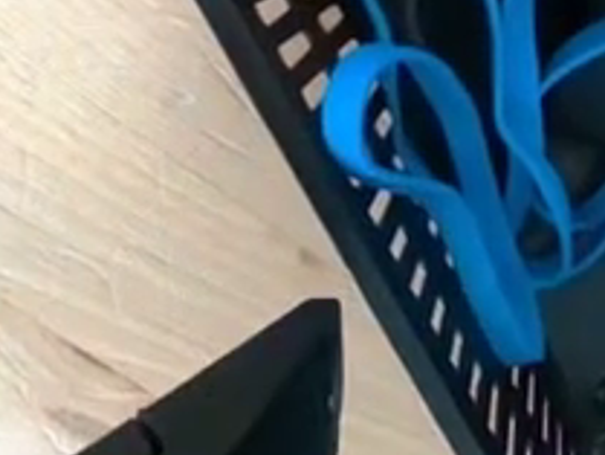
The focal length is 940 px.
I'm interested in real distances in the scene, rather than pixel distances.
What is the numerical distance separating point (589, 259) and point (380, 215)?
0.050 metres

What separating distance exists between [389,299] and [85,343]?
0.089 m

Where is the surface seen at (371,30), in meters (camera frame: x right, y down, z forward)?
(0.013, -0.035, 0.164)

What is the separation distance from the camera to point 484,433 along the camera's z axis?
0.497 feet

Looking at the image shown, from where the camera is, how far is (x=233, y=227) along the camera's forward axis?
196 mm

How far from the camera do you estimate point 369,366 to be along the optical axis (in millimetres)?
203

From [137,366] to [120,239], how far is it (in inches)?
1.13

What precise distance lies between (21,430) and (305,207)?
0.080 meters

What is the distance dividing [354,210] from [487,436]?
4.4cm

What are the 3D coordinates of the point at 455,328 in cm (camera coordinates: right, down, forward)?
(2.6, 1.7, 15.7)

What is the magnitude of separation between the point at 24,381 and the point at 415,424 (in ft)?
0.274

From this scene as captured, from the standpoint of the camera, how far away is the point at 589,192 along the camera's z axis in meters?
0.179

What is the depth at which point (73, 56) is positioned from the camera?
0.187m

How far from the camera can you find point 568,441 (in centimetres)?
19.5

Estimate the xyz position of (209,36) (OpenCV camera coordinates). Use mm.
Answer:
(-17, -37, 183)

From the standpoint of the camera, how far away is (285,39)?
14.0 centimetres

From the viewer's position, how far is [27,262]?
0.202 meters

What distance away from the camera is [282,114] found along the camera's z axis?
133mm
